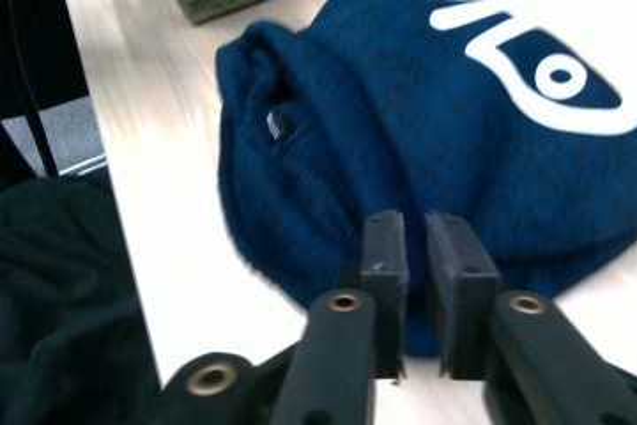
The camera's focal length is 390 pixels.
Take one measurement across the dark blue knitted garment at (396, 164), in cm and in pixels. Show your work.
Physical size ≈ 16.8 cm
Endpoints: (251, 262), (569, 50)
Size in pixels = √((569 − 251)² + (262 − 50)²) = 382 px
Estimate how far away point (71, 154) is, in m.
1.05
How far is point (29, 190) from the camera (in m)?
0.33
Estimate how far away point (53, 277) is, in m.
0.27
